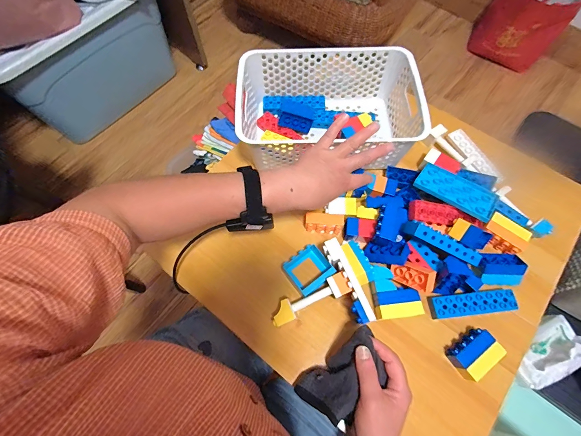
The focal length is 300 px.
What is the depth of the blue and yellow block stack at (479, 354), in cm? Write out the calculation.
Opposite edges: (456, 368), (492, 334)
Real size ≈ 7.0 cm
Size in the image = √((492 − 456)² + (368 − 334)²) = 50 px
Depth = focal length × real size ÷ size in the image = 300 × 7.0 ÷ 50 = 42.0 cm
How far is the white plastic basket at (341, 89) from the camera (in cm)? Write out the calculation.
Opposite edges: (234, 108), (428, 108)
Real size ≈ 36.1 cm
Size in the image = 428 − 234 = 194 px
Depth = focal length × real size ÷ size in the image = 300 × 36.1 ÷ 194 = 55.8 cm
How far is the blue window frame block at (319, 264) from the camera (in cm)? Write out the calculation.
Opposite edges: (291, 282), (325, 256)
Real size ≈ 6.9 cm
Size in the image = √((325 − 291)² + (282 − 256)²) = 43 px
Depth = focal length × real size ÷ size in the image = 300 × 6.9 ÷ 43 = 48.1 cm
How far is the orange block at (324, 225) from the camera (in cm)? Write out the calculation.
Opposite edges: (303, 221), (343, 226)
Real size ≈ 6.9 cm
Size in the image = √((343 − 303)² + (226 − 221)²) = 40 px
Depth = focal length × real size ÷ size in the image = 300 × 6.9 ÷ 40 = 51.8 cm
